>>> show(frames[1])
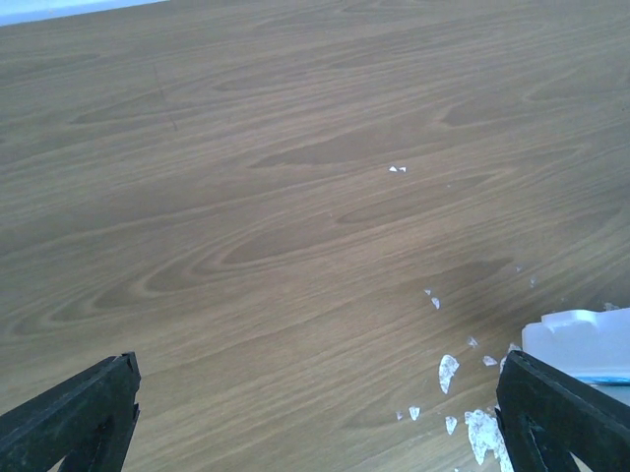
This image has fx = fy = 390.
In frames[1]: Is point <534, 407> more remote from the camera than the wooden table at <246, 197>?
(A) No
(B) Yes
A
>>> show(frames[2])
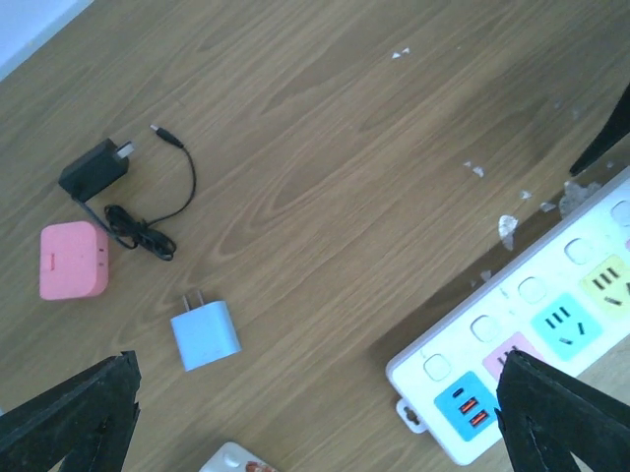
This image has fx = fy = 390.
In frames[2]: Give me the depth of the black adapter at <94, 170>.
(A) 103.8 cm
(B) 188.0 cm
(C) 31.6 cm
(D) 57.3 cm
C
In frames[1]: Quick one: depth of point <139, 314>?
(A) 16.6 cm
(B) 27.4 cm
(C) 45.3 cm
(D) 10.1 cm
B
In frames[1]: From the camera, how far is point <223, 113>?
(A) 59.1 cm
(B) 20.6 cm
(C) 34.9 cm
C
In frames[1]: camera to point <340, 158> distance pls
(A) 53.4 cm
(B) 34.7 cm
B
